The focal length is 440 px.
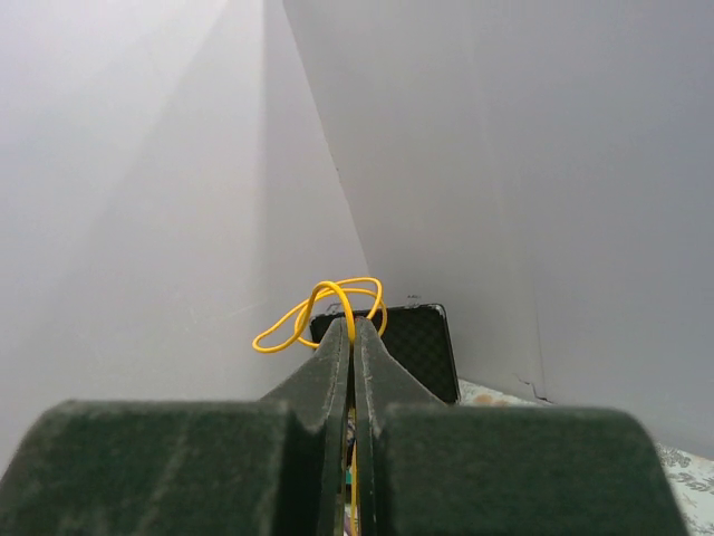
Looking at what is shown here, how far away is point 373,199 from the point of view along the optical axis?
3.121 feet

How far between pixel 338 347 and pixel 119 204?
726mm

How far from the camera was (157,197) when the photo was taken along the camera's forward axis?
0.752 metres

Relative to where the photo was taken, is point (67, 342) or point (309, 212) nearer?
point (67, 342)

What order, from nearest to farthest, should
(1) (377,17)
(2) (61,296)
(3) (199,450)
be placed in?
1. (3) (199,450)
2. (2) (61,296)
3. (1) (377,17)

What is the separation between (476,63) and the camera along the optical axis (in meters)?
0.660

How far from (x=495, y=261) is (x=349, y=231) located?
361mm

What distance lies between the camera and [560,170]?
25.19 inches

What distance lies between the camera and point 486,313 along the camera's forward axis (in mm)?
860

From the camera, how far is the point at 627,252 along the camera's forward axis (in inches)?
24.38

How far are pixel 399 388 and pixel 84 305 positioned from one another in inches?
29.48

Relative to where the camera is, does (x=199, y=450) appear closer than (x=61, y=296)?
Yes

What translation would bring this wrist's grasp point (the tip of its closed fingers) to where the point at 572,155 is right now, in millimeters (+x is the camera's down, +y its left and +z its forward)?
(-185, -307, 468)

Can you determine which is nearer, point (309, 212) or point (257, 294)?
point (257, 294)

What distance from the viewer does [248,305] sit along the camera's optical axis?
870 mm

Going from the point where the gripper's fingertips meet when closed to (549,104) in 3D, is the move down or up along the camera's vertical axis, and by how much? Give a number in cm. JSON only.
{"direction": "up", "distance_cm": 25.5}

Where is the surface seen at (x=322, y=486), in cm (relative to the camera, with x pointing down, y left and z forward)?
(2.8, 0.5, 5.8)

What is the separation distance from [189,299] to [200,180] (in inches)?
8.59

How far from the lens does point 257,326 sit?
885 mm

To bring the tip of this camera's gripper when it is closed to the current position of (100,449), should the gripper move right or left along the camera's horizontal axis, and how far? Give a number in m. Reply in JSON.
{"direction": "left", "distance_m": 0.018}

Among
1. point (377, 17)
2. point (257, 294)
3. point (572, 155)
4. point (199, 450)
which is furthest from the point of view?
point (257, 294)

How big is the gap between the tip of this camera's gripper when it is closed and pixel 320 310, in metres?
0.837

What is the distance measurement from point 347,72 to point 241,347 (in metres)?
0.577

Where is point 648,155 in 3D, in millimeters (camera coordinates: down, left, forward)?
(-148, -370, 550)

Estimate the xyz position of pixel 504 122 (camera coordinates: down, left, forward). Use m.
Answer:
(-0.231, -0.226, 0.670)

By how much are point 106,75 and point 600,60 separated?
72.4cm

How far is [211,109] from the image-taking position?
802mm
